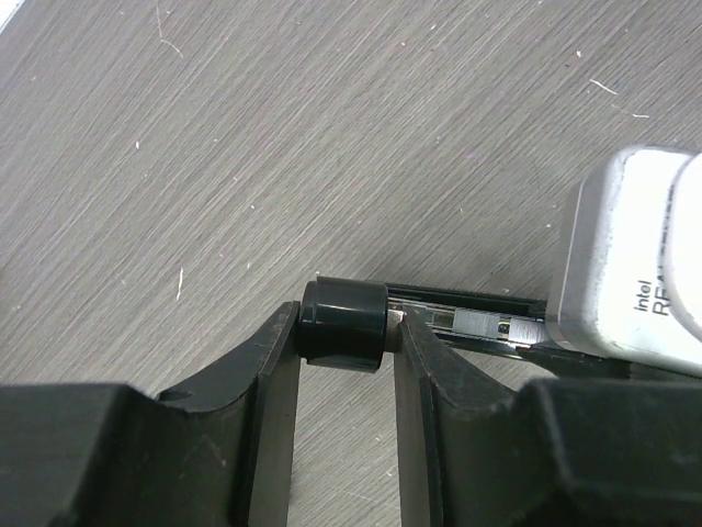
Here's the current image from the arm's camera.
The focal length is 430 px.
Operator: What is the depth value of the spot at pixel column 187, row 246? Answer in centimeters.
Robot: 32.8 centimeters from the camera.
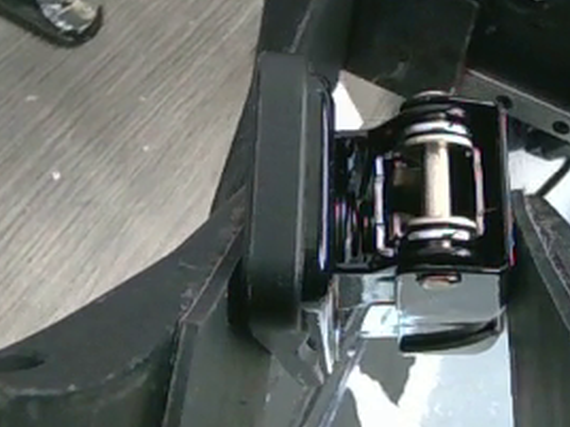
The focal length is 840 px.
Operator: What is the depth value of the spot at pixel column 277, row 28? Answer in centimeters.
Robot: 22.1 centimeters from the camera.
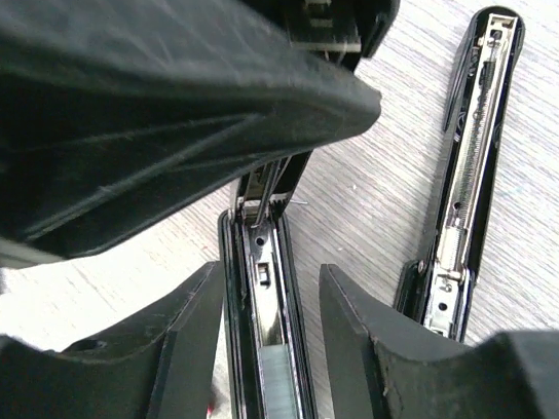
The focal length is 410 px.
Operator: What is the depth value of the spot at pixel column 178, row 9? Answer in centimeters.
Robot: 4.5 centimeters from the camera.
